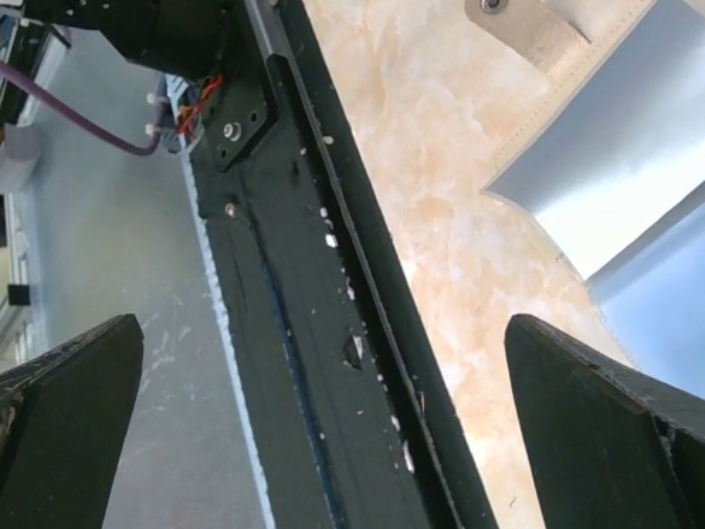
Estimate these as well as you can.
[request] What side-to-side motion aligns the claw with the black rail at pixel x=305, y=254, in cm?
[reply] 1.6 cm to the left
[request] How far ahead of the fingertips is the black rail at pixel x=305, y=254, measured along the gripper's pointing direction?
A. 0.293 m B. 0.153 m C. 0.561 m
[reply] B. 0.153 m
